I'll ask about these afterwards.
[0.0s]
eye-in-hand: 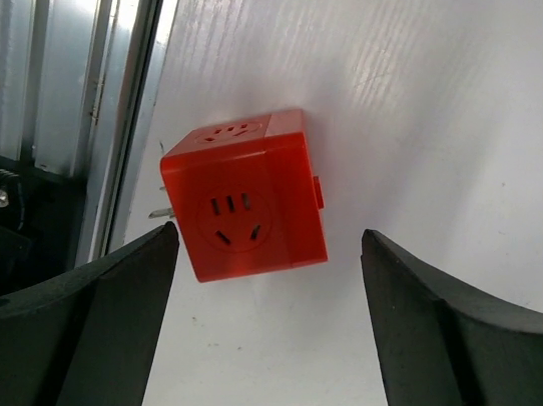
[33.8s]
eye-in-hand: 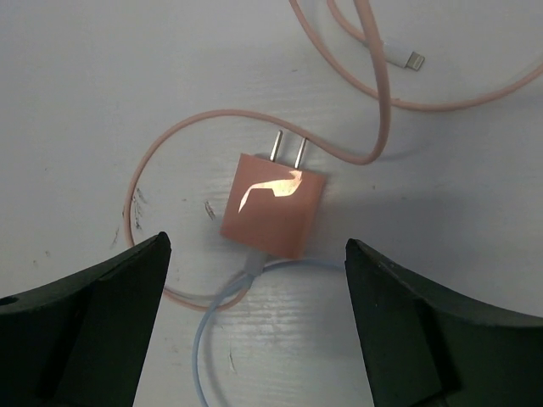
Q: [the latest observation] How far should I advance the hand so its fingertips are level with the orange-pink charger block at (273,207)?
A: 12 millimetres
